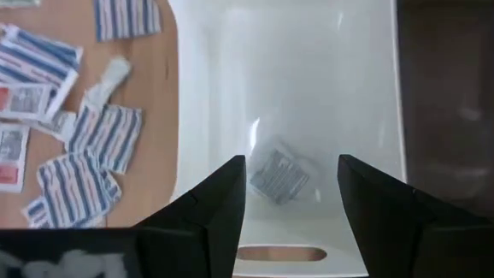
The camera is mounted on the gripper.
If the arm was aimed at the blue-striped packet at column 128, row 20 but stopped at the red-print packet at column 14, row 132, on which side of its target did it miss, left or right?
Answer:
left
Were the photo printed and hung upside down on a wall, which of the red-print packet at column 14, row 132 or the blue-striped packet at column 128, row 20 would be seen nearer the ceiling?
Answer:
the red-print packet
Reading across the image the way English is read, which one comes later, the blue-striped packet at column 128, row 20 or the red-print packet at column 14, row 132?
Answer:
the blue-striped packet
